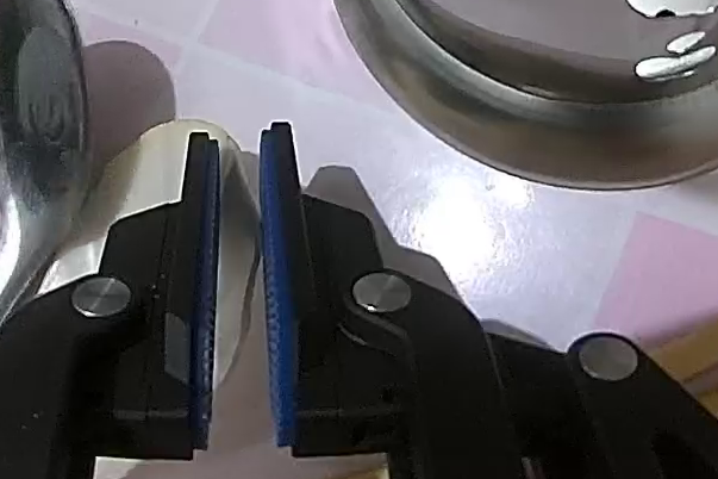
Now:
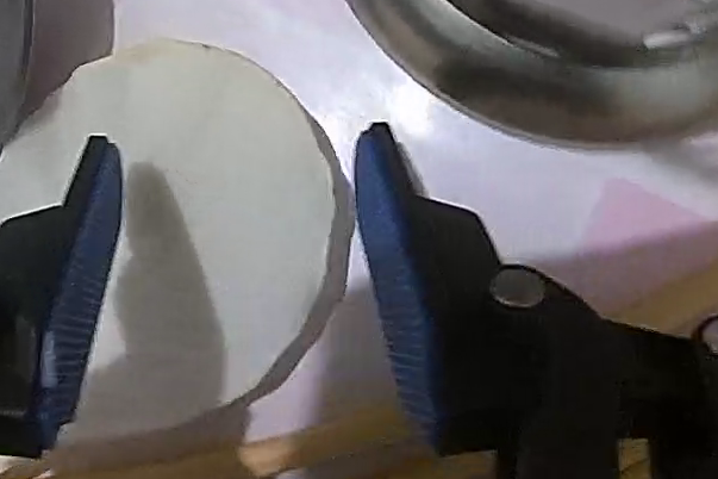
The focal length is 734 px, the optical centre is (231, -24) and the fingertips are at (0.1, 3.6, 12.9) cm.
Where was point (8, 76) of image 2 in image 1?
[70, 161]
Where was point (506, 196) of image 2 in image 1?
[534, 245]
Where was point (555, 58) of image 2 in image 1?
[565, 101]
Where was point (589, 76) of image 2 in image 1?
[604, 115]
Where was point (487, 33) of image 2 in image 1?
[498, 85]
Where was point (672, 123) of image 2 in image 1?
[705, 152]
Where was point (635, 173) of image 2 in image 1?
[664, 207]
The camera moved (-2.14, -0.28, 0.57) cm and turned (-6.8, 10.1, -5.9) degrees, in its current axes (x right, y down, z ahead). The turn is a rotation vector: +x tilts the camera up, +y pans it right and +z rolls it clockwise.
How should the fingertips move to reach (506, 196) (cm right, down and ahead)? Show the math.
Match in image 1: (534, 245)
Lens distortion: noticeable, but triangulation still works here
Without the rotation = (534, 245) rotated by (6.8, -10.1, 5.9) degrees = (362, 160)
Shift in x = 362 - 506 = -144 px
Pixels from centre = 362 - 231 = 131 px
Depth = (focal length * move right - pixels from centre * move ahead) / shift = (734 * (-2.14) - 131 * 0.57) / (-144) = (-1570.76 - 74.67) / (-144) = -1645.43 / (-144) = 11.4 cm
Right of the camera ≈ 4.7 cm
Down from the camera ≈ 3.7 cm
From the fingertips = (right, down, depth) - fingertips = (4.7, 3.7, 11.4) - (0.1, 3.6, 12.9) = (4.6, 0.1, -1.5) cm
Would closing now pinch that exact spot? maybe
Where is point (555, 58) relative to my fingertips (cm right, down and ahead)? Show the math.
Match in image 1: (565, 101)
Lens distortion: noticeable, but triangulation still works here
Without the rotation = (565, 101) rotated by (6.8, -10.1, 5.9) degrees = (407, 33)
Shift in x = 407 - 555 = -148 px
Pixels from centre = 407 - 231 = 176 px
Depth = (focal length * move right - pixels from centre * move ahead) / shift = (734 * (-2.14) - 176 * 0.57) / (-148) = (-1570.76 - 100.32) / (-148) = -1671.08 / (-148) = 11.3 cm
Right of the camera ≈ 5.4 cm
Down from the camera ≈ 1.4 cm
From the fingertips = (right, down, depth) - fingertips = (5.4, 1.4, 11.3) - (0.1, 3.6, 12.9) = (5.3, -2.2, -1.6) cm
Would closing now pinch that exact spot? no
